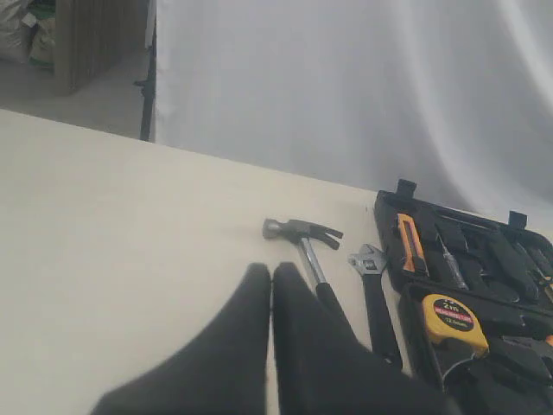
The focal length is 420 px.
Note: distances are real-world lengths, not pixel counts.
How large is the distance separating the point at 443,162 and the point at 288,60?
11.97 inches

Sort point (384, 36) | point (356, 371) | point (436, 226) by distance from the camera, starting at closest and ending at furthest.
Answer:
point (356, 371) → point (436, 226) → point (384, 36)

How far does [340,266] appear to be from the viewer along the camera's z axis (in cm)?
40.8

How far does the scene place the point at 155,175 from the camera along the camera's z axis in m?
0.463

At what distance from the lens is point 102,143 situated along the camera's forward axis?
1.623 ft

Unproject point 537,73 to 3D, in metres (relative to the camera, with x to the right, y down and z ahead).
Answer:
(0.389, -0.170, 0.639)

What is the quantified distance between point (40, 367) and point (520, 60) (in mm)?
695

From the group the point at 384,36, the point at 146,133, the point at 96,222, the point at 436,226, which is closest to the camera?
the point at 96,222

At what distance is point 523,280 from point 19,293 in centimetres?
43.2

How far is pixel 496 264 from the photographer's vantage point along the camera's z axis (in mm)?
442

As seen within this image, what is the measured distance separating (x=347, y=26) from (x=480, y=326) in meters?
0.469

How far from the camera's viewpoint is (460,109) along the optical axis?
0.678m

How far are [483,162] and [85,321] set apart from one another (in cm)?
63.4

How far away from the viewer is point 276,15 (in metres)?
0.650

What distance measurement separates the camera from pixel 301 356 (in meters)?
0.070

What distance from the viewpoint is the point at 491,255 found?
1.498ft

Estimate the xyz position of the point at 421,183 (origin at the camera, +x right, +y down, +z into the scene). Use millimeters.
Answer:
(253, -8, 738)

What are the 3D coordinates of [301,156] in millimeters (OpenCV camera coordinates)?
(48, -57, 746)

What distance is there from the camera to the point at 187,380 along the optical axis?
0.060 meters

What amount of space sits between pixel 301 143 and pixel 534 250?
0.380 metres

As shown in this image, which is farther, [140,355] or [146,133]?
[146,133]

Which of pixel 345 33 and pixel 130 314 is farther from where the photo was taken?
pixel 345 33
